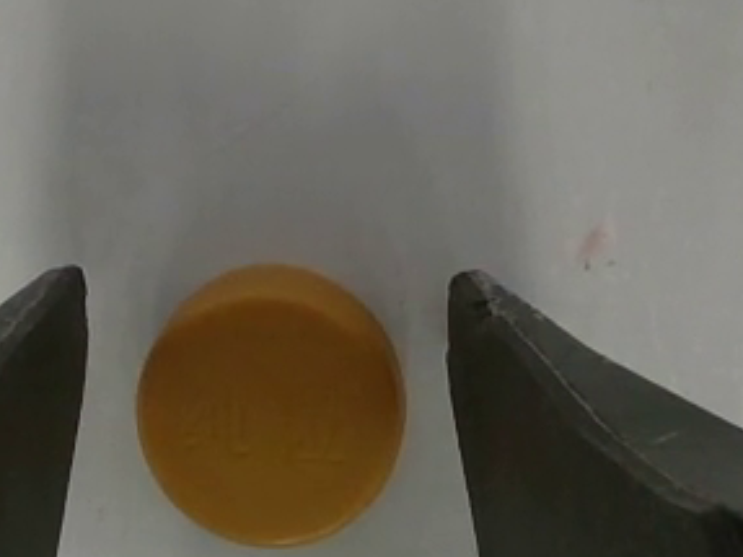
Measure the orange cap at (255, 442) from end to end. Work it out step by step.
Real size ≈ 3.9 cm
Opposite edges: (212, 530), (334, 284)
Size in the image = √((334 - 212)² + (530 - 284)²) = 275 px
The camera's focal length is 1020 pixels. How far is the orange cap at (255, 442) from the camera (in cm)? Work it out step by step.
Depth = focal length · real size / size in the image = 1020 · 3.9 / 275 = 14.5 cm
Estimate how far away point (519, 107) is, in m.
0.150
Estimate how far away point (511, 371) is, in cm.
10.9
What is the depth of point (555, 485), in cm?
9.2
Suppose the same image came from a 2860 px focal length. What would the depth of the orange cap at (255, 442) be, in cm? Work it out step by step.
Depth = focal length · real size / size in the image = 2860 · 3.9 / 275 = 40.6 cm
